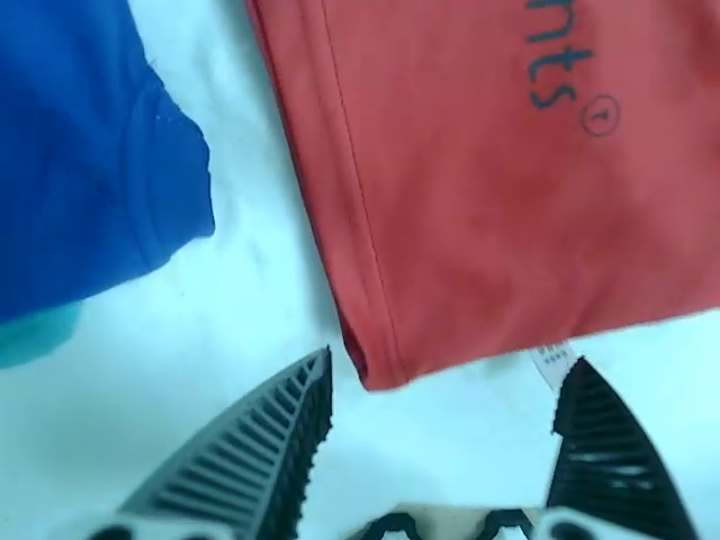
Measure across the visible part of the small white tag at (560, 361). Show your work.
Actual span ~ 1.5 cm
Edges: (540, 373), (574, 353)
Span in the image = sqrt((574 - 540)**2 + (373 - 353)**2) = 39 px
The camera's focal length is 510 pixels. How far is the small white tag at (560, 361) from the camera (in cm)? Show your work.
Distance = focal length * actual span / span in the image = 510 * 1.5 / 39 = 19.6 cm
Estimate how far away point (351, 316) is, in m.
0.183
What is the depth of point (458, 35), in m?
0.153
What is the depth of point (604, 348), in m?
0.200
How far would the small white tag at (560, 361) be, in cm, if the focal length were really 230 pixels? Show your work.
Distance = focal length * actual span / span in the image = 230 * 1.5 / 39 = 8.8 cm
